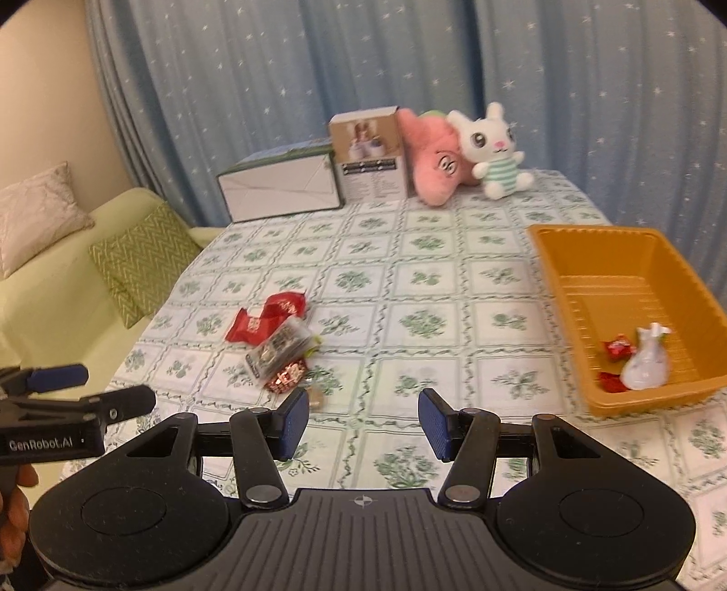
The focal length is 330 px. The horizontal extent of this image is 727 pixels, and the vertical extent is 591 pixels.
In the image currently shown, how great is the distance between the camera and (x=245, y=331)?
0.395m

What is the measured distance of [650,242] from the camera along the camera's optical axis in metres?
0.334

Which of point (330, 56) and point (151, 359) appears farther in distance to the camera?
point (330, 56)

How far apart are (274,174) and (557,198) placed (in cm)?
58.0

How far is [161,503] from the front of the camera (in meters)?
0.048

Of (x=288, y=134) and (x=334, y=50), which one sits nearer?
(x=334, y=50)

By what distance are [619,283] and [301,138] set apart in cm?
94.1

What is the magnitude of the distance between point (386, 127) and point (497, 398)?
52.4cm

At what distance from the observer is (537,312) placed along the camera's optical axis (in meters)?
0.359

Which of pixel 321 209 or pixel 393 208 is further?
pixel 321 209

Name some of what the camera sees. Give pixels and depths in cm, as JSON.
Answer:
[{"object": "white pouch", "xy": [645, 364], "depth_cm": 23.7}, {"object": "orange tray", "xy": [575, 255], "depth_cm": 37.8}]

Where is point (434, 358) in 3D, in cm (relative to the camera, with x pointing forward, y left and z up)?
(34.2, -7.4, -4.5)

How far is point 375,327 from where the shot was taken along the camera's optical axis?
39.5 cm

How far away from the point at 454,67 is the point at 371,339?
67.1 centimetres

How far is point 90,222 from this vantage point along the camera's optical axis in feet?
3.359

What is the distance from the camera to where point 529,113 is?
628 millimetres

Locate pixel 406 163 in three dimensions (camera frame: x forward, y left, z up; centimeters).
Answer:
(64.4, -9.1, 30.9)

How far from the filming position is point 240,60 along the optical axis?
2.702ft
